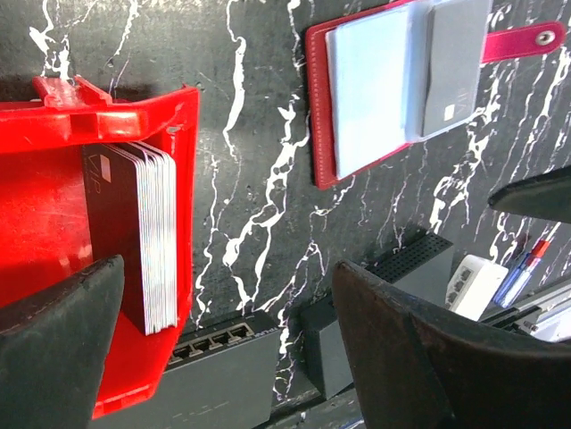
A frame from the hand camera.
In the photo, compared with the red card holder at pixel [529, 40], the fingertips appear lower.
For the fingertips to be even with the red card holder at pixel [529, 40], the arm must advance 0.188 meters.
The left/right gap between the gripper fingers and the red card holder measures 0.214 meters to the right.
